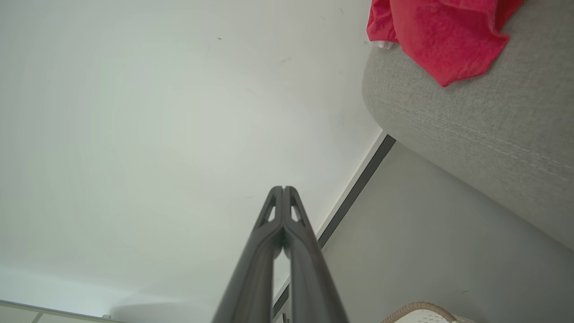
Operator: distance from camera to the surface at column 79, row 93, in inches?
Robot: ~21.1 inches
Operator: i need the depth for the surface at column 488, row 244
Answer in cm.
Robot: ~40.9 centimetres
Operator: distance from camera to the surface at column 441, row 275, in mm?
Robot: ~470 millimetres
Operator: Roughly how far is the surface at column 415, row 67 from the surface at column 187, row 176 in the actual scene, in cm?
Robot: ~64.7 centimetres
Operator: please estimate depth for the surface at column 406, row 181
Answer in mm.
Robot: ~638 millimetres
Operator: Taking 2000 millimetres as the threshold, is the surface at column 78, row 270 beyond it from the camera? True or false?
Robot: false
